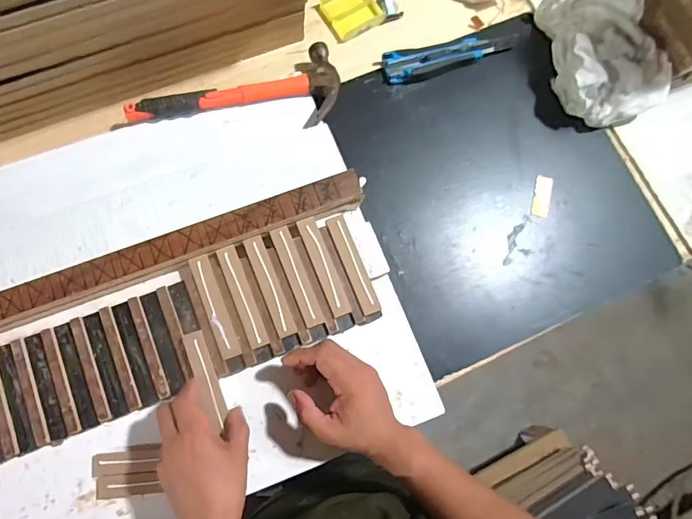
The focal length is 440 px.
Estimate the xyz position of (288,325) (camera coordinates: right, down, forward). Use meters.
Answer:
(-0.062, 0.070, 0.457)

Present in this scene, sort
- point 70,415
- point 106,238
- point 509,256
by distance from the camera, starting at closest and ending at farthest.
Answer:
point 70,415
point 106,238
point 509,256

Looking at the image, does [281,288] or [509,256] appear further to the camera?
[509,256]

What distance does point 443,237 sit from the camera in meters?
0.554

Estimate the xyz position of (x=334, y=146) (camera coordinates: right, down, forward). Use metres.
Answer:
(-0.017, -0.129, 0.517)

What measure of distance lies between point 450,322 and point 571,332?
1.001 m

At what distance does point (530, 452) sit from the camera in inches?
48.53

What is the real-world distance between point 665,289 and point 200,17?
5.020ft

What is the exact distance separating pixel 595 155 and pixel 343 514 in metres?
0.519

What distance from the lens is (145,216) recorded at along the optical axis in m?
0.464

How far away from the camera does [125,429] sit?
1.391 feet

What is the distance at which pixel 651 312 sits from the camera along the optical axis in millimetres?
1460

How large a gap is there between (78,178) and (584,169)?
0.606m

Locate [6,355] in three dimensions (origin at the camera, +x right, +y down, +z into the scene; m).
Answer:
(-0.348, 0.098, 0.406)

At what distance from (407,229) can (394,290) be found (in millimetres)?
77

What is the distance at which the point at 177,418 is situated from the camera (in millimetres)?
369

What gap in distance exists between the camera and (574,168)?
59.1 centimetres

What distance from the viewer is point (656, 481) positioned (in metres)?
1.358

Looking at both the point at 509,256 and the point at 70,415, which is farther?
the point at 509,256

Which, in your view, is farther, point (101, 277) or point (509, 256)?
point (509, 256)

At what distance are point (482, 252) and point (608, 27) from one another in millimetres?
299

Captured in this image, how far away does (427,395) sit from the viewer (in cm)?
48.1

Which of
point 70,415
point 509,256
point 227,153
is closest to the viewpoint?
point 70,415
